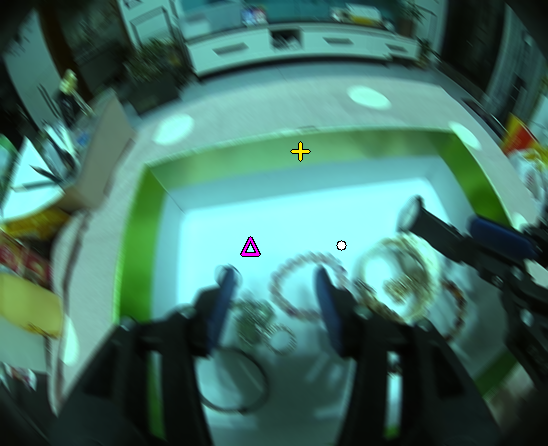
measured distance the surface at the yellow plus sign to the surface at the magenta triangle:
3.4 inches
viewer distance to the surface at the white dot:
6.6 inches
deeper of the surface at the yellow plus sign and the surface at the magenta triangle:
the surface at the magenta triangle
